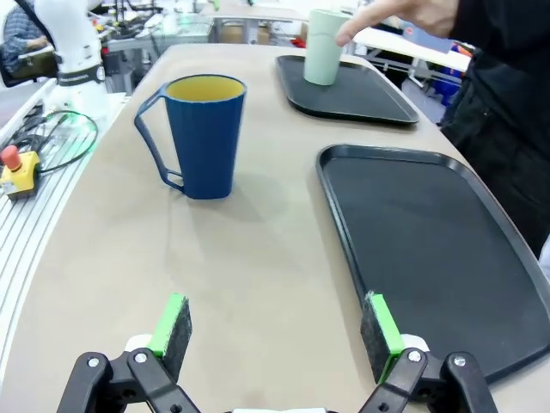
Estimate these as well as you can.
What is the distance between the camera and the surface at (239, 109) (meters)?

Its depth is about 0.273 m.

How far away from the viewer does the surface at (161, 107) sit (meters)?

Roughly 0.491 m.

Relative to the camera, is the surface at (172, 193) nearer than the surface at (258, 18)? Answer yes or no.

yes

I need to know: is the surface at (479, 122) nearer the camera than the surface at (430, 280) is? Answer yes or no.

no

What's the depth of the surface at (480, 260) in this frame (meters)?

Approximately 0.307 m.

Kindly provide the distance between the surface at (430, 280) and the surface at (479, 122). (in meters)

Just about 0.437 m.

